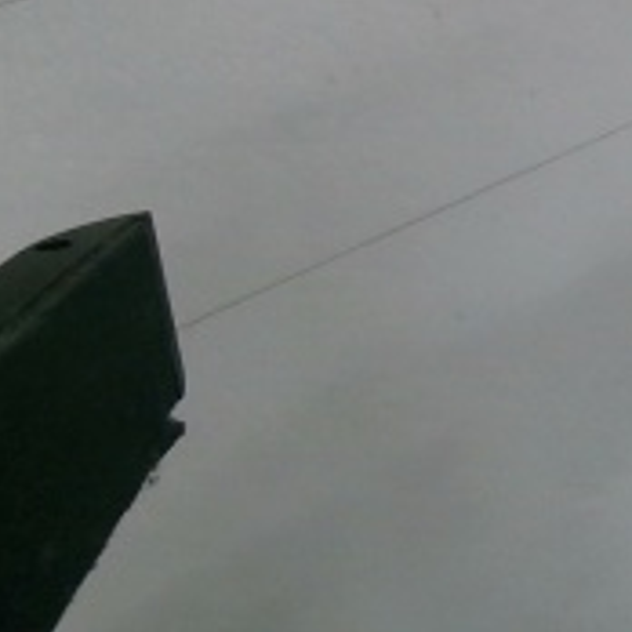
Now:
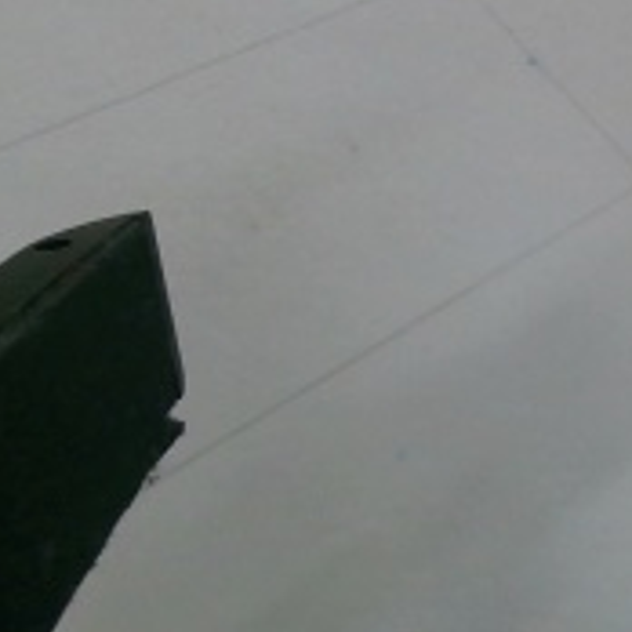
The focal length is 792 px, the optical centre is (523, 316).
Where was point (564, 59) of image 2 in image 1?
out of view
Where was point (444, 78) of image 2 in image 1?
out of view
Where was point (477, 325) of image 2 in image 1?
[546, 200]
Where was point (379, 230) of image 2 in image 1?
[456, 96]
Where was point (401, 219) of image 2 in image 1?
[479, 88]
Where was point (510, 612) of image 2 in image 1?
[552, 480]
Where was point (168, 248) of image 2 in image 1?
[245, 91]
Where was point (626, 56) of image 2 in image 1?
out of view
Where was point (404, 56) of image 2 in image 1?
out of view
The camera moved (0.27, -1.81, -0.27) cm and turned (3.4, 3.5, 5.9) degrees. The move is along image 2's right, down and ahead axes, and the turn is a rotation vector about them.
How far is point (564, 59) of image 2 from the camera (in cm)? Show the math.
Match in image 1: out of view, so can't triangulate
Estimated depth ≈ 22.9 cm
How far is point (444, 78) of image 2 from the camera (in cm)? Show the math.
Match in image 1: out of view, so can't triangulate
Estimated depth ≈ 21.9 cm
